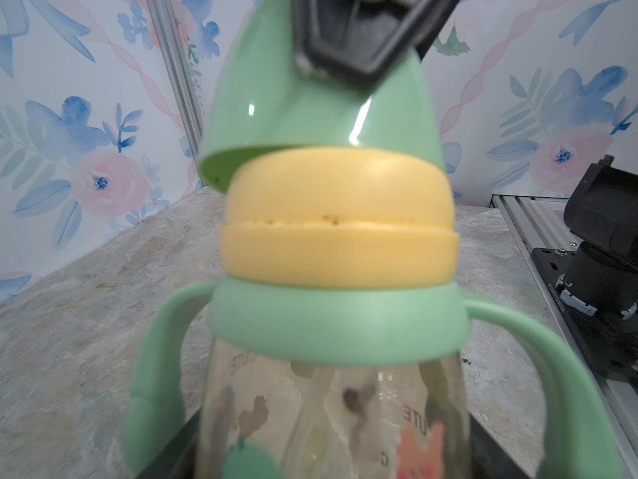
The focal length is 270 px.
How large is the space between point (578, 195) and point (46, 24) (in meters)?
0.764

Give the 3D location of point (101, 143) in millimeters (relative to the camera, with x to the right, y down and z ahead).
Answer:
(-415, -172, 539)

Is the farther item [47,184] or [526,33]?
[47,184]

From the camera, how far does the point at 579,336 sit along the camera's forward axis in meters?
0.260

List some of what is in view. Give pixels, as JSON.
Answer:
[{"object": "yellow ring", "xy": [336, 232]}, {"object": "two-handled collar", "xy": [336, 319]}, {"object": "clear amber-tinted bottle", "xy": [329, 411]}]

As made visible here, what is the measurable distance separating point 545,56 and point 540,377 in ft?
1.823

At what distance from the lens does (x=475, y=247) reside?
1.308 ft

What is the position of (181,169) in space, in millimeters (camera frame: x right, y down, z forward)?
(-352, -168, 715)

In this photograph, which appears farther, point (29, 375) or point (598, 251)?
point (29, 375)

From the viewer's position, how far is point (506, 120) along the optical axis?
1.531 ft

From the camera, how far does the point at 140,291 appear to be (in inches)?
15.50

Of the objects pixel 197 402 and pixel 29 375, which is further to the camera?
pixel 29 375

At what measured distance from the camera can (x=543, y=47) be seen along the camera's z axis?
408mm

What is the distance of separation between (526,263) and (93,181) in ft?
2.456

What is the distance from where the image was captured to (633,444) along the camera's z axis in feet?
0.630

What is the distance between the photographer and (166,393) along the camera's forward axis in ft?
0.265

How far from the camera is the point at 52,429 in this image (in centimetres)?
24.9

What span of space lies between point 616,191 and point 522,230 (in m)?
0.209
